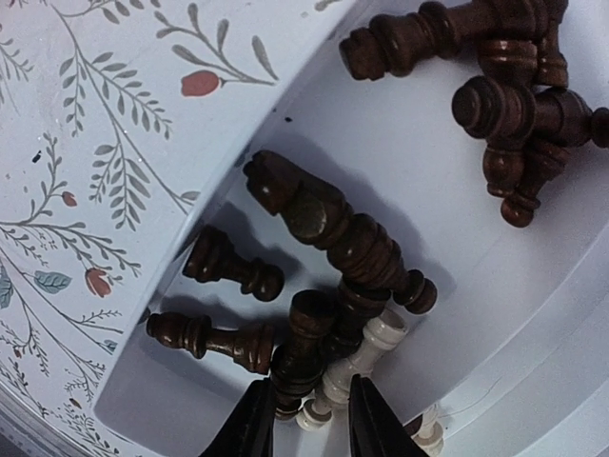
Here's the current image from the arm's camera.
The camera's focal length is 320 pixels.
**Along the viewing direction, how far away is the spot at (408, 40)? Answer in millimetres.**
61 mm.

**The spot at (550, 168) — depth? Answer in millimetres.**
70 mm.

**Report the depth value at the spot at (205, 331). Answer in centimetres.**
9.7 cm.

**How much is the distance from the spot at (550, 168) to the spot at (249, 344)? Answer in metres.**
0.100 m.

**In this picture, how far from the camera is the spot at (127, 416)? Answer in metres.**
0.084 m.

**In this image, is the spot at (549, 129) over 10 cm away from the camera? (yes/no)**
No.

